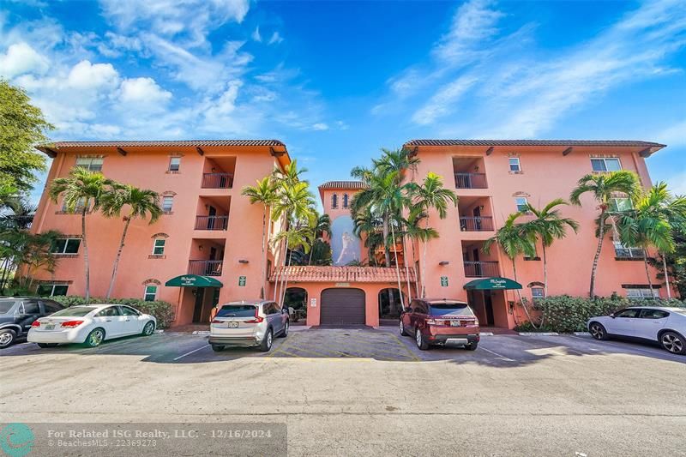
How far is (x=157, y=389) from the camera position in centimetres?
547

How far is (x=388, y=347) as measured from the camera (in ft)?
32.0

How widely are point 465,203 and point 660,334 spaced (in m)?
11.6

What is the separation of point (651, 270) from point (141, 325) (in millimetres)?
28025

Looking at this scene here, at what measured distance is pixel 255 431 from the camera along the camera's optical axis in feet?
12.6

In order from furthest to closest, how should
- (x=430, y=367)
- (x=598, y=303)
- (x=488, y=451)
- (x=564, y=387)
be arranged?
(x=598, y=303), (x=430, y=367), (x=564, y=387), (x=488, y=451)

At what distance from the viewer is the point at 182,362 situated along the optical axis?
767cm

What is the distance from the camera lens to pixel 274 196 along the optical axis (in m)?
15.7

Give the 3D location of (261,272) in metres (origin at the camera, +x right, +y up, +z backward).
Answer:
(-5.05, -2.69, -15.70)

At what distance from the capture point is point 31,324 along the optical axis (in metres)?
9.77

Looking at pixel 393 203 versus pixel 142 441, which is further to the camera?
pixel 393 203

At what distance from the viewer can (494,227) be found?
53.9 feet

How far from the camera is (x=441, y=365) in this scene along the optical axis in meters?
7.40

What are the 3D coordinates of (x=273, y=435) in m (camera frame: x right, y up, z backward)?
(-1.00, -3.01, -3.69)

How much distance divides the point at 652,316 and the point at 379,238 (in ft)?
51.9

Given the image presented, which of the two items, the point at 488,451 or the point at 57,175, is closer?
the point at 488,451

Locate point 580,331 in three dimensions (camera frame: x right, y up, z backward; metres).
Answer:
(12.21, -5.30, -13.12)

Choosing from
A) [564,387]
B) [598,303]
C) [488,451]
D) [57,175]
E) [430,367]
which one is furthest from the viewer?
[57,175]

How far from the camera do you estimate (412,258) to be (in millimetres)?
18203

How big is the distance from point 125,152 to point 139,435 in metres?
20.6

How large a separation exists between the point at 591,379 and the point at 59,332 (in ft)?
52.3

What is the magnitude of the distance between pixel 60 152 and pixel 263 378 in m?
23.1

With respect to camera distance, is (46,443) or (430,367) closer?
(46,443)
